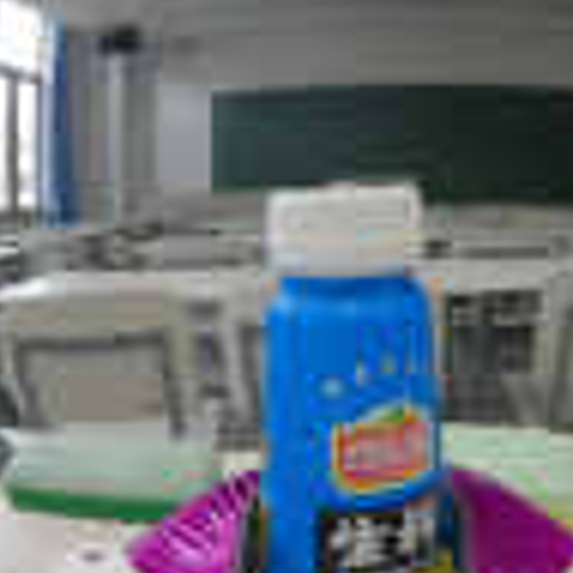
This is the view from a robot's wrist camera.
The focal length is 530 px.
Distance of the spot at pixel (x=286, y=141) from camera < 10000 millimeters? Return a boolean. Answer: True
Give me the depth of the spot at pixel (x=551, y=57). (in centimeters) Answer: Roughly 543.2 centimeters.
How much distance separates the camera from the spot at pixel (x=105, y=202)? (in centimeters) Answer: Approximately 621.5 centimeters.
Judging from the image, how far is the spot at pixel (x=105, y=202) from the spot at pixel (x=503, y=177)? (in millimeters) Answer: The distance is about 4805 millimeters.
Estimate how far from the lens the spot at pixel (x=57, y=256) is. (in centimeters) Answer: 322.6 centimeters, roughly.
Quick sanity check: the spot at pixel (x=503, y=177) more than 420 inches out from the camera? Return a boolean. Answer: False
